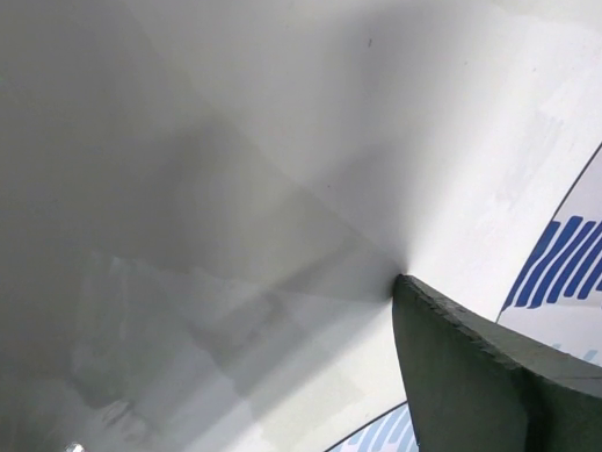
Prompt: Between the plate @ (98, 173) and point (440, 33), which is further from where the shot was taken?
(1) point (440, 33) (2) the plate @ (98, 173)
Response: 1

Prompt: Tell me the distance between the plate @ (98, 173) and point (157, 152).
Response: 1.2 cm

Prompt: Distance of point (168, 403) from camera < 20 cm?
(1) No (2) Yes
Response: 2

Prompt: Give the depth of point (400, 174) relative to the camera.
(1) 12.4 cm (2) 8.6 cm
Response: 1

Prompt: Does the gap between the lens and point (133, 437) exceed 8.6 cm?
(1) No (2) Yes
Response: 2

Prompt: Depth reading at point (272, 128)?
(1) 107.4 cm (2) 22.6 cm (3) 10.4 cm (4) 49.2 cm
Response: 3

Prompt: please estimate depth for point (513, 55)
(1) 20.4 cm (2) 12.4 cm (3) 33.7 cm (4) 55.5 cm
Response: 2

